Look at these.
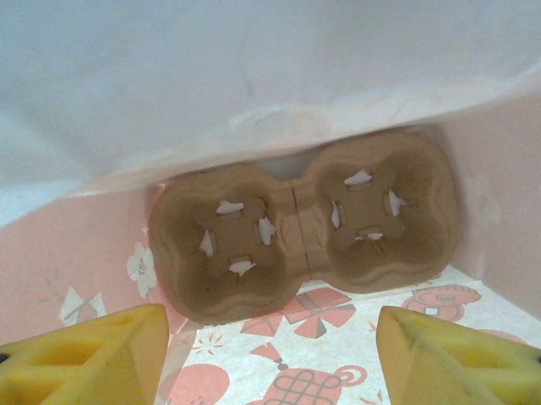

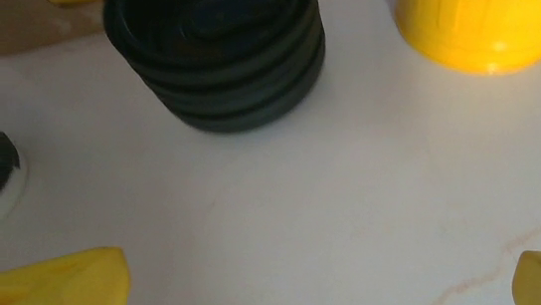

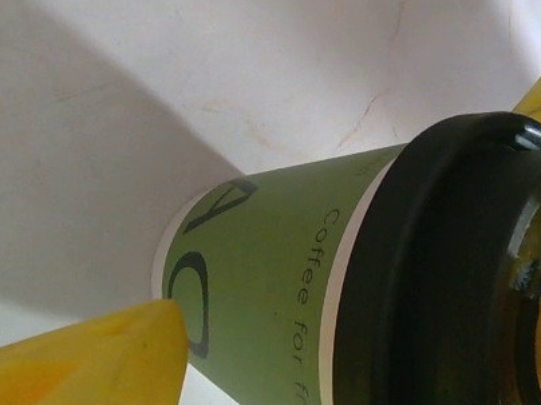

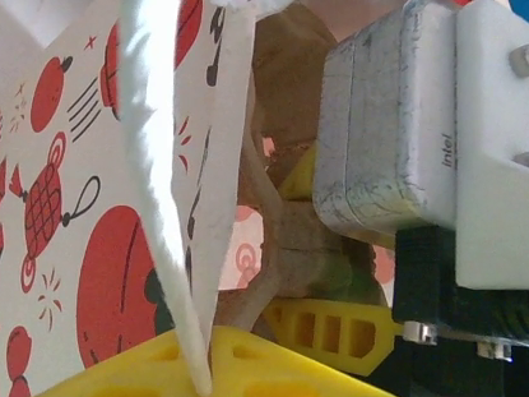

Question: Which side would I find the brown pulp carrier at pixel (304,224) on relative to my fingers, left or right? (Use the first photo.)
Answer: Going by the photo, right.

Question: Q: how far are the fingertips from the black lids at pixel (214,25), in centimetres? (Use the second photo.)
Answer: Roughly 12.4 cm.

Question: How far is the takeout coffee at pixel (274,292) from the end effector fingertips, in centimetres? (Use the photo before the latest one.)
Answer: Roughly 2.2 cm.

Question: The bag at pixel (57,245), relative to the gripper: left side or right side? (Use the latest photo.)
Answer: The bag at pixel (57,245)? left.

